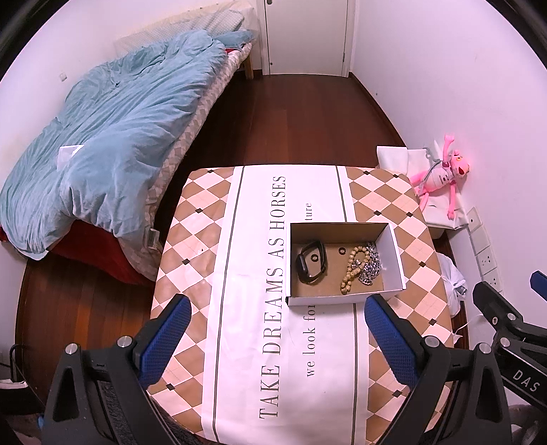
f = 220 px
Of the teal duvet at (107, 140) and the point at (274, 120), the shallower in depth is the teal duvet at (107, 140).
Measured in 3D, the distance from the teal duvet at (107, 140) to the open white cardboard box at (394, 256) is 651 millimetres.
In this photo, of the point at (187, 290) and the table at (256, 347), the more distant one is the point at (187, 290).
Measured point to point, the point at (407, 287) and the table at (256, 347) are 288 millimetres apart.
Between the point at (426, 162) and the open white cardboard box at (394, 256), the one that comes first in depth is the open white cardboard box at (394, 256).
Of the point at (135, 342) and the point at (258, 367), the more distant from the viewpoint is the point at (258, 367).
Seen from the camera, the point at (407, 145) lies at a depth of 1096 millimetres.
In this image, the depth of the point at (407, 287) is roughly 336 millimetres.
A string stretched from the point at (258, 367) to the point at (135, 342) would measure 283 millimetres.
